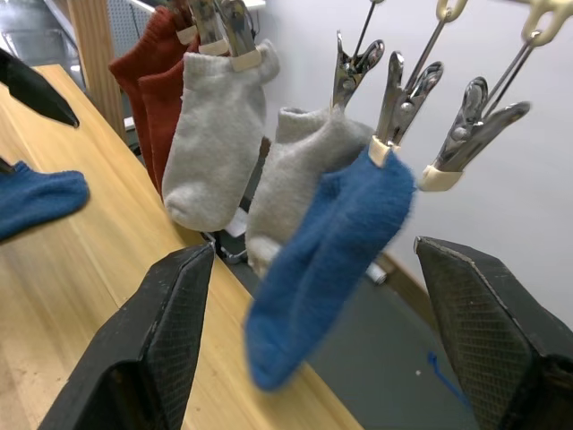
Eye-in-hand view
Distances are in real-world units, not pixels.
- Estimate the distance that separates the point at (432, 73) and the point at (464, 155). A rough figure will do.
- roughly 2 inches
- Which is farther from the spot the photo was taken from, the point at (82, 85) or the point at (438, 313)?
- the point at (82, 85)
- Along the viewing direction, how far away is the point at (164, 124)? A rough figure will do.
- roughly 12 inches
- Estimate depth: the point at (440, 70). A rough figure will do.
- roughly 7 inches
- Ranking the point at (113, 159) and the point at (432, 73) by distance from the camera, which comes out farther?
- the point at (113, 159)
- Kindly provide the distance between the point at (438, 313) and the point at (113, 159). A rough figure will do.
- roughly 18 inches
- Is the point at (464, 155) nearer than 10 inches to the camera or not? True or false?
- true
